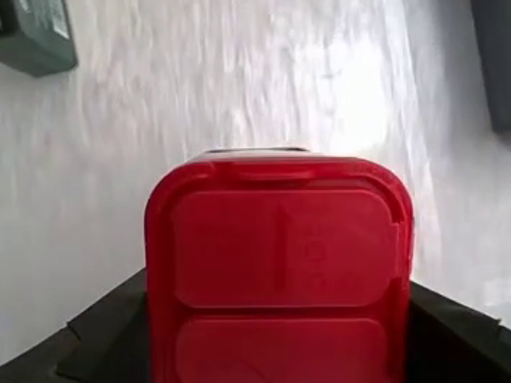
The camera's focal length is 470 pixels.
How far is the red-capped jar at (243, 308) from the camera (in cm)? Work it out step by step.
True size ~ 4.6 cm
Edge pixels: (148, 308), (408, 308)
Size in pixels = 408 - 148 = 260 px
Depth = focal length * true size / size in pixels = 470 * 4.6 / 260 = 8.3 cm
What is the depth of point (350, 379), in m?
0.08
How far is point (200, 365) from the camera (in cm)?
8.1
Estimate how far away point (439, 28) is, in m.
0.27
